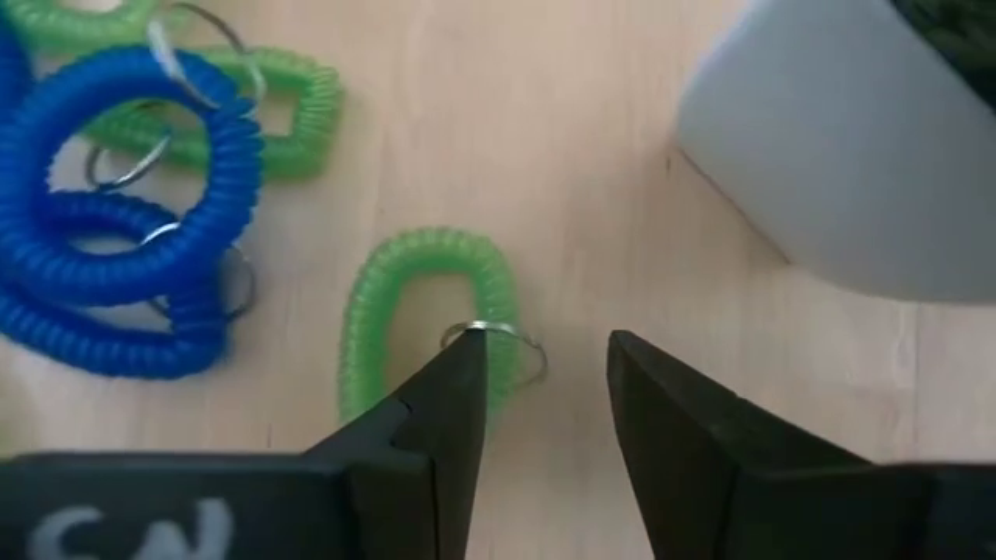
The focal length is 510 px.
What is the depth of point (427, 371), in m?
0.084
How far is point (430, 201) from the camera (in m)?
0.122
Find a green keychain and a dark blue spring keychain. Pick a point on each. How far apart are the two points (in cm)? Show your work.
Green keychain: pixel (126, 129), depth ≈ 10.8 cm
Dark blue spring keychain: pixel (56, 277), depth ≈ 9.7 cm
Gap in the image plane ≈ 3.2 cm
Depth gap = 10.8 − 9.7 = 1.1 cm
Straight-line distance = √(gap in the image plane² + depth gap²) = √(3.2² + 1.1²) = 3.4 cm
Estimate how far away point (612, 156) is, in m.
0.128
